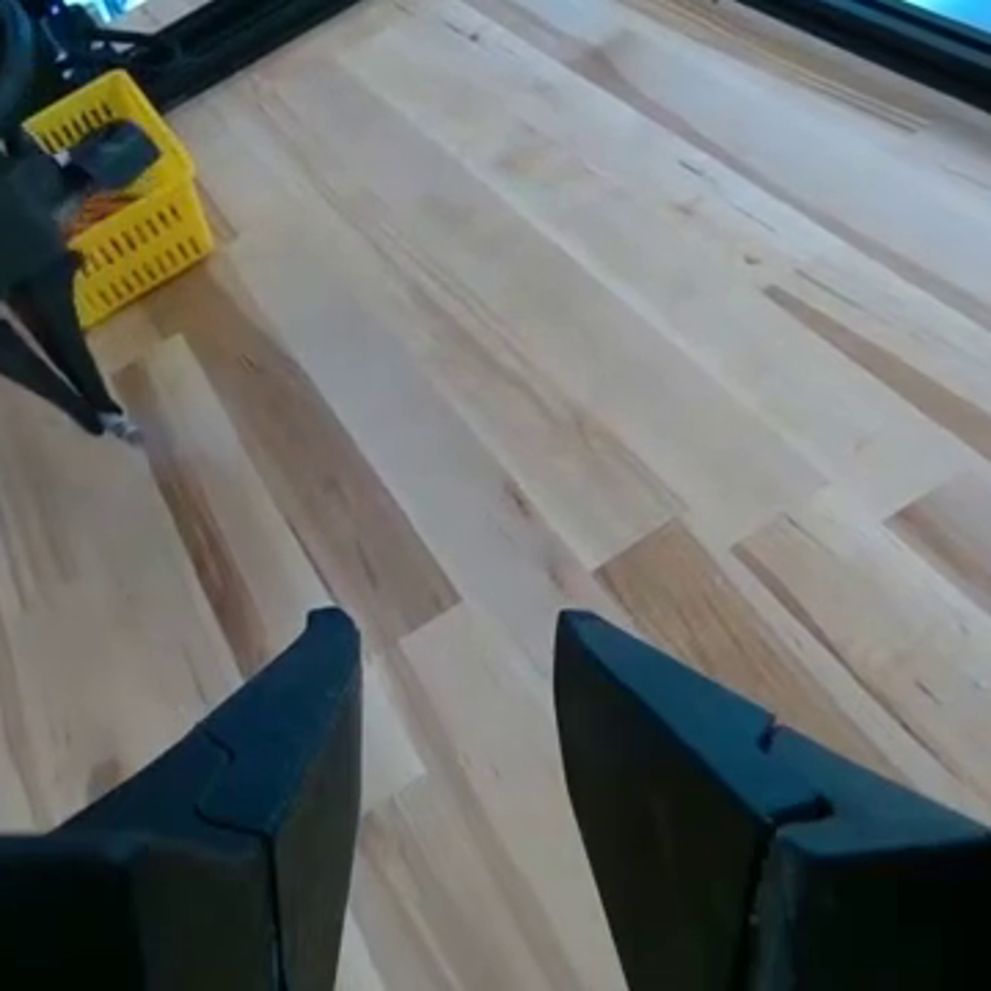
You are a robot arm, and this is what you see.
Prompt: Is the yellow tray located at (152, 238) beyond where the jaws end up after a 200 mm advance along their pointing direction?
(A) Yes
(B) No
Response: A

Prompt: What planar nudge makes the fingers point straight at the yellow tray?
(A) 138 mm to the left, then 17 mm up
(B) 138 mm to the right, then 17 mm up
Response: A

